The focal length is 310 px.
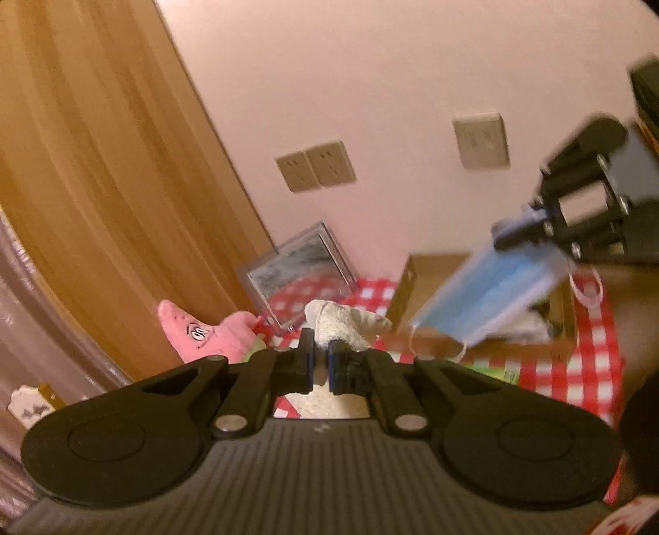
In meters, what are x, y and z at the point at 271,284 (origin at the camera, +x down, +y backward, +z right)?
(0.046, -0.649, -0.105)

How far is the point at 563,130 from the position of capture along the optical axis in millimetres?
318

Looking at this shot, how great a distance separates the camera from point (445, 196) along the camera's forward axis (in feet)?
1.657

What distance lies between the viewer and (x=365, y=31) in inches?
14.99

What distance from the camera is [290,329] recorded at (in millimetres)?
672

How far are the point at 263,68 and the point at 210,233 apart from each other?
37.3 cm

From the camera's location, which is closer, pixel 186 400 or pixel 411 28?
pixel 186 400

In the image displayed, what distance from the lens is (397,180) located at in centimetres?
53.4

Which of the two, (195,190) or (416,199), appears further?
(195,190)

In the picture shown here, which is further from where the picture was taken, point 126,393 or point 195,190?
point 195,190

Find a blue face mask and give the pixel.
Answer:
(490,292)

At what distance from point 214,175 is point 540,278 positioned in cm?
65.8

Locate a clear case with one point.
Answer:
(304, 272)

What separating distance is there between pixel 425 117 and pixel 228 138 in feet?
1.495

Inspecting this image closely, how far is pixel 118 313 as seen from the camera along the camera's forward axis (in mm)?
479

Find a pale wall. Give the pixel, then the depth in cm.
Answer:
[412,82], 40.6 cm

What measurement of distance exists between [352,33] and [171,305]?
58.1 cm

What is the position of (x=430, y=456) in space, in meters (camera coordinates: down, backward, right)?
(0.038, -0.050, 0.022)

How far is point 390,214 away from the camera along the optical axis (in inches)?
23.20

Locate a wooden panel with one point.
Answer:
[82,165]

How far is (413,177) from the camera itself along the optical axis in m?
0.514

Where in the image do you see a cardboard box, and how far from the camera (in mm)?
(420,284), 645 mm
